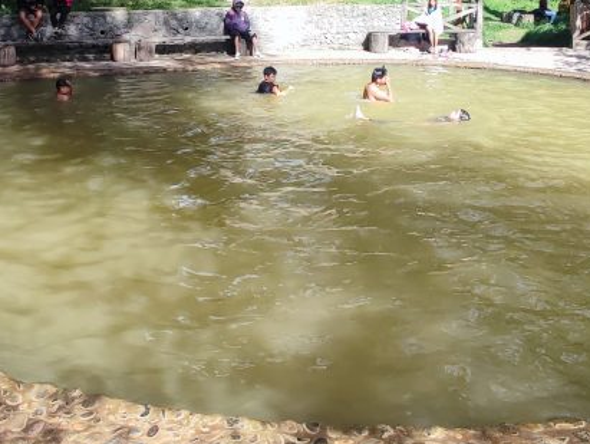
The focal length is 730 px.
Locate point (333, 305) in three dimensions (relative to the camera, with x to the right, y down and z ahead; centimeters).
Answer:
(26, 56, 547)

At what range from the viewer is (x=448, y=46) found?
17775 millimetres

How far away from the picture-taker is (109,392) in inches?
171

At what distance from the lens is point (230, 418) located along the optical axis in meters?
3.84

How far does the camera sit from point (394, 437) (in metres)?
3.80

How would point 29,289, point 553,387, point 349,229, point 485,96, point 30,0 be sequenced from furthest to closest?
1. point 30,0
2. point 485,96
3. point 349,229
4. point 29,289
5. point 553,387

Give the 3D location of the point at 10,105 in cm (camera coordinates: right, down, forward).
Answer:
(-461, -188, 1130)

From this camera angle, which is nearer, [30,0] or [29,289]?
[29,289]

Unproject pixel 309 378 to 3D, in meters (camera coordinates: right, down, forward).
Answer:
(0.07, 0.89, 4.56)

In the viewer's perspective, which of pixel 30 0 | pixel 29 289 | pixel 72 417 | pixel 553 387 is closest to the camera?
pixel 72 417

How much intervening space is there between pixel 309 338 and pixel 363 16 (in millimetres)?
15124

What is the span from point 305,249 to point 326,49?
42.1 ft

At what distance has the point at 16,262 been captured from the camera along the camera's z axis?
5925 millimetres

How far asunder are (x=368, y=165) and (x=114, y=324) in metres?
4.55

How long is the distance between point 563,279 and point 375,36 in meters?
13.0

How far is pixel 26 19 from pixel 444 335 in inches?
538

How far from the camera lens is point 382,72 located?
450 inches

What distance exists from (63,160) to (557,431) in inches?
256

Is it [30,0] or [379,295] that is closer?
[379,295]

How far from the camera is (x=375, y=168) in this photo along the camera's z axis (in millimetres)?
8752

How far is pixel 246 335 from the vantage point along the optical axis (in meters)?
5.01

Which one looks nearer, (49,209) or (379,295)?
(379,295)

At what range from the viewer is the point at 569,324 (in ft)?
17.5
